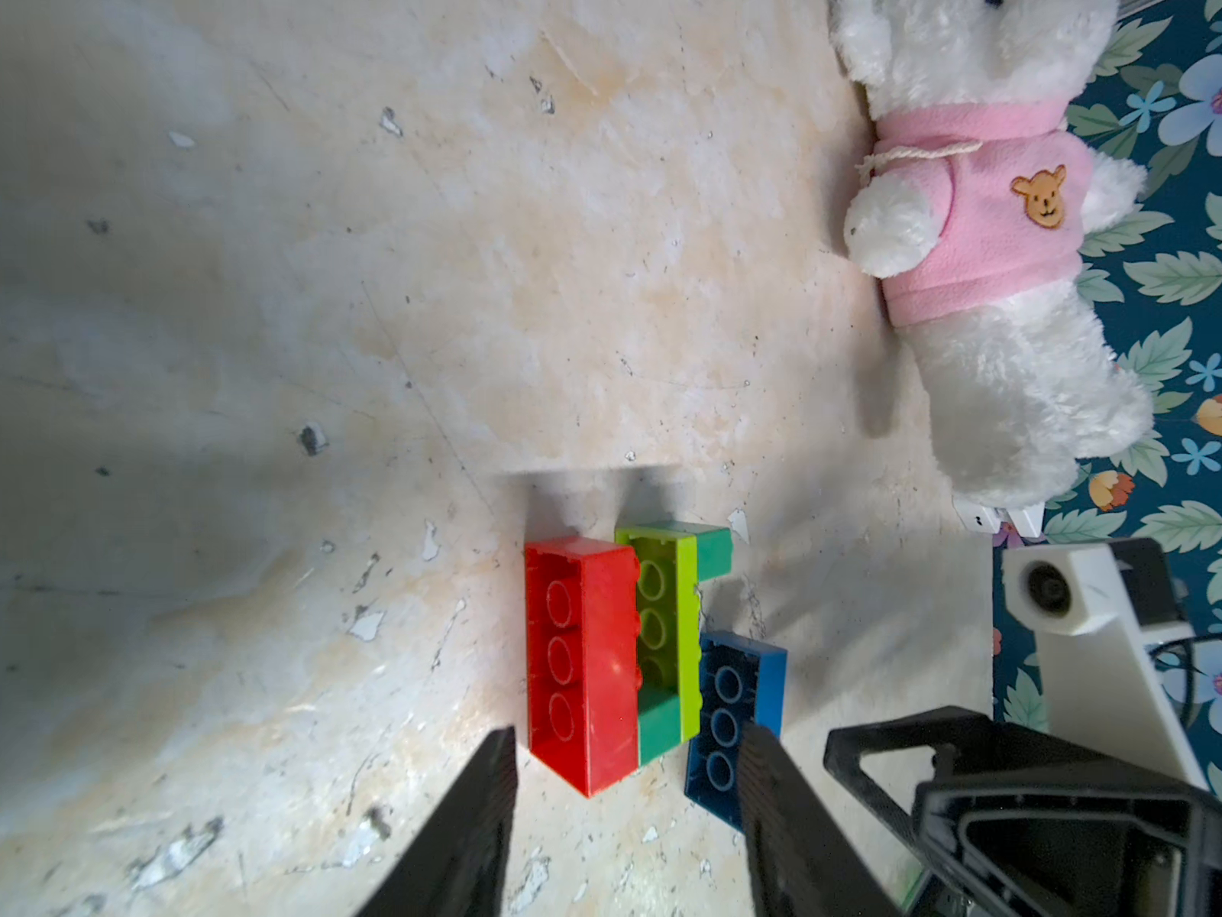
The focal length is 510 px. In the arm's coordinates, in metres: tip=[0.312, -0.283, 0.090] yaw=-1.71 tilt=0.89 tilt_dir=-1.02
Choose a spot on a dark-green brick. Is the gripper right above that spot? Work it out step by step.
Dark-green brick: pixel (658, 717)
Going straight down, the gripper lands at: (459, 657)
Error right in the image ≈ 0.052 m
Error up in the image ≈ -0.022 m
Image right, in the arm's axes = (cos(yaw), sin(yaw)) = (cos(-1.71), sin(-1.71)) = (-0.139, -0.990)
Image up, in the arm's axes = (-sin(yaw), cos(yaw)) = (0.990, -0.139)
Move = error right × image right + error up × image up = 0.052 × (-0.139, -0.990) + (-0.022) × (0.990, -0.139) = (-0.029, -0.048) m
New position = tip + move = (0.312, -0.283) + (-0.029, -0.048) = (0.283, -0.331) m
Distance to move = √((-0.029)² + (-0.048)²) = 0.056 m
Lined up (within 0.02 m)? 0.056 ≥ 0.02, so no
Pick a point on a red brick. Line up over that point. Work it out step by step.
Red brick: pixel (583, 658)
Going straight down, the gripper lands at: (459, 657)
Error right in the image ≈ 0.022 m
Error up in the image ≈ 0.002 m
Image right, in the arm's axes = (cos(yaw), sin(yaw)) = (cos(-1.71), sin(-1.71)) = (-0.139, -0.990)
Image up, in the arm's axes = (-sin(yaw), cos(yaw)) = (0.990, -0.139)
Move = error right × image right + error up × image up = 0.022 × (-0.139, -0.990) + 0.002 × (0.990, -0.139) = (-0.001, -0.022) m
New position = tip + move = (0.312, -0.283) + (-0.001, -0.022) = (0.311, -0.305) m
Distance to move = √((-0.001)² + (-0.022)²) = 0.022 m
Lined up before moving (within 0.02 m)? 0.022 ≥ 0.02, so no
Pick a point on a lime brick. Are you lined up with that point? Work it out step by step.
Lime brick: pixel (668, 618)
Going straight down, the gripper lands at: (459, 657)
Error right in the image ≈ 0.061 m
Error up in the image ≈ 0.005 m
Image right, in the arm's axes = (cos(yaw), sin(yaw)) = (cos(-1.71), sin(-1.71)) = (-0.139, -0.990)
Image up, in the arm's axes = (-sin(yaw), cos(yaw)) = (0.990, -0.139)
Move = error right × image right + error up × image up = 0.061 × (-0.139, -0.990) + 0.005 × (0.990, -0.139) = (-0.004, -0.061) m
New position = tip + move = (0.312, -0.283) + (-0.004, -0.061) = (0.308, -0.344) m
Distance to move = √((-0.004)² + (-0.061)²) = 0.061 m
Lined up (within 0.02 m)? 0.061 ≥ 0.02, so no
